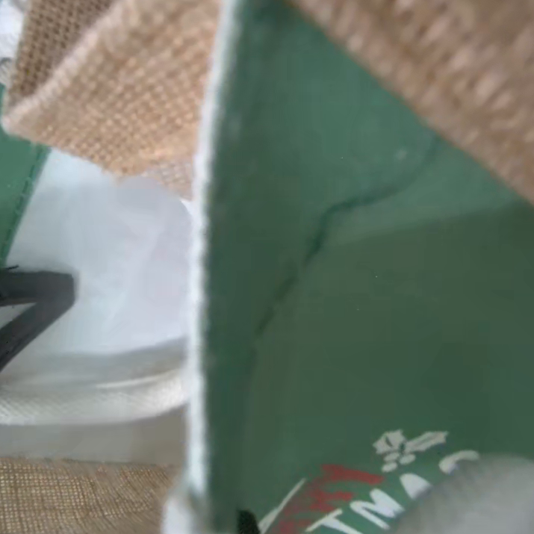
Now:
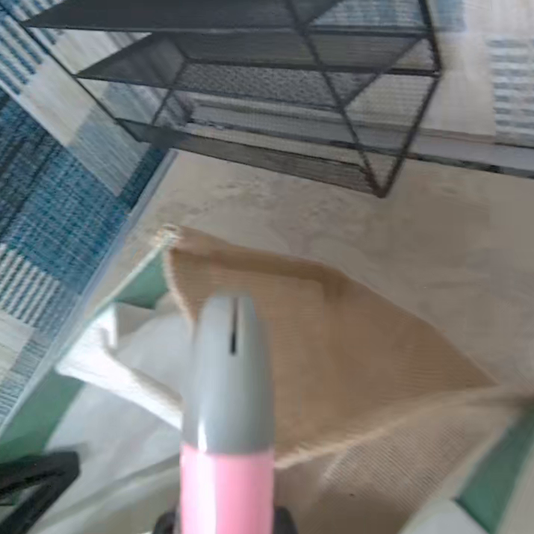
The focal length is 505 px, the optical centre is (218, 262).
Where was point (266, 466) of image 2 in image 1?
moved
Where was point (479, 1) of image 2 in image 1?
out of view
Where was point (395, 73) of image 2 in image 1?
out of view
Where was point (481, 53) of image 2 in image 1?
out of view
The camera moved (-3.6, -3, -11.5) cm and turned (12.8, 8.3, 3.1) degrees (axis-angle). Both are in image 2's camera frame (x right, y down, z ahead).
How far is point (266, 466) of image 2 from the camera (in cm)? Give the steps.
In image 1: it moved, so can't triangulate
Estimated depth ≈ 7.1 cm
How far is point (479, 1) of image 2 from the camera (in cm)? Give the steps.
In image 1: out of view, so can't triangulate
Estimated depth ≈ 38.4 cm
